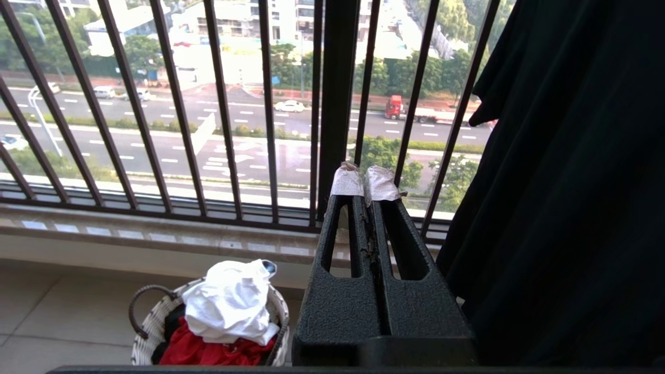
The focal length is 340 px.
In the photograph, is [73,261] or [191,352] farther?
[73,261]

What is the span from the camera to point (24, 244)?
1.391 meters

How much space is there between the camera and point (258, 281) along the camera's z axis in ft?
2.813

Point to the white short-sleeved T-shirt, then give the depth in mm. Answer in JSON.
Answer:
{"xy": [231, 304], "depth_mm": 813}

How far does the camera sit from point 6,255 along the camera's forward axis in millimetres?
1403

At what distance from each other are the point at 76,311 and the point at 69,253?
27.1 cm

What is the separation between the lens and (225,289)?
82.5cm

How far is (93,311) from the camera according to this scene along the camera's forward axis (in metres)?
1.261

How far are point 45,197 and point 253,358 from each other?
117.4 centimetres

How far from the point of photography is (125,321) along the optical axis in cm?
123.5

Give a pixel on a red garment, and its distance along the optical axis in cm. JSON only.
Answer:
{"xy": [208, 351], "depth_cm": 79.0}

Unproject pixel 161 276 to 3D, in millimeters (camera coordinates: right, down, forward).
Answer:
(-724, 365, 1374)

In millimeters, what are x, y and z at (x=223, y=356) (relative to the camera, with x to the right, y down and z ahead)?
(-267, 395, 782)

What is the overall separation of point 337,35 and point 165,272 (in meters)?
1.163

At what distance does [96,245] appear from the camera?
4.513 feet

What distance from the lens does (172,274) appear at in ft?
4.533

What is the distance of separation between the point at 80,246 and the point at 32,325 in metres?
0.313

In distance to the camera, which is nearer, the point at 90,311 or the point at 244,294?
the point at 244,294
